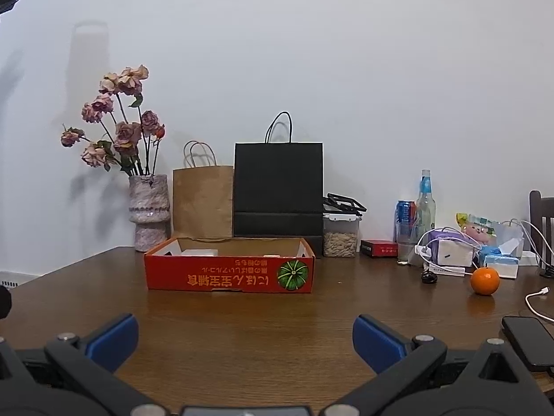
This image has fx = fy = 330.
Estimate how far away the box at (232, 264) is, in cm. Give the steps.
True size: about 32.9 cm
Endpoints: (144, 264), (313, 265)
Size in the image = sqrt((313 - 144)^2 + (265 - 264)^2) = 169 px
Depth = focal length * true size / size in the image = 330 * 32.9 / 169 = 64.2 cm
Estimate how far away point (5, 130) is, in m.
1.17
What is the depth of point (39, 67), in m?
1.10
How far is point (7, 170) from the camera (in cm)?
119.3
